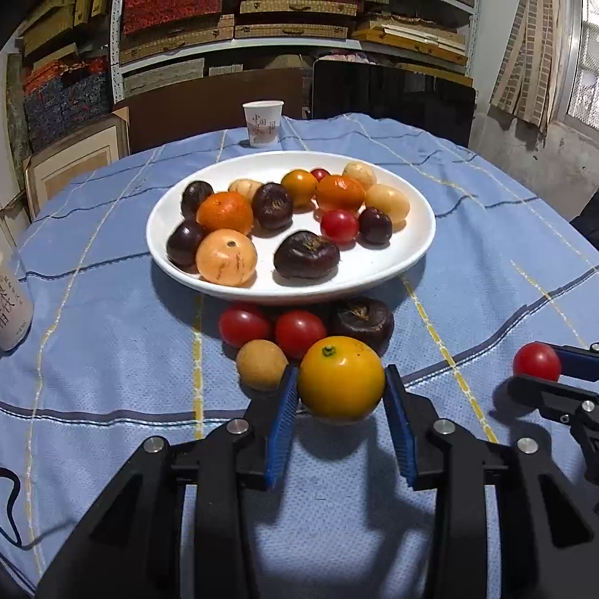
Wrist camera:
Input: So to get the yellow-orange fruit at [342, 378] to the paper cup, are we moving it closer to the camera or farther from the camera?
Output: Farther
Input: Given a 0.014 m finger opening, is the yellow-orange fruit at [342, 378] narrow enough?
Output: Nope
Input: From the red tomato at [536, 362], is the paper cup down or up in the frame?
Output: Up
